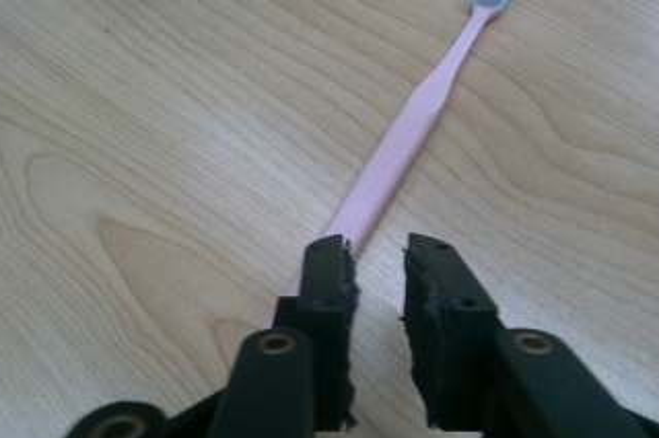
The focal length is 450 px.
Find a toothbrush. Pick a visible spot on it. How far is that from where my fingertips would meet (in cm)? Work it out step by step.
Where the fingertips would meet: at (372, 272), depth ≈ 11.2 cm
Toothbrush: at (400, 147), depth ≈ 15.3 cm
Forward = object depth − fingertip depth = 15.3 − 11.2 = 4.1 cm
Right of the fingertips ≈ 1.3 cm
Down from the fingertips ≈ -4.1 cm
Straight-line distance = √(forward² + right² + down²) = √(4.1² + 1.3² + (-4.1)²) = 5.9 cm
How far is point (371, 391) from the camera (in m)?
0.126
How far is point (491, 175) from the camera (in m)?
0.148
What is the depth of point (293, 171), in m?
0.155
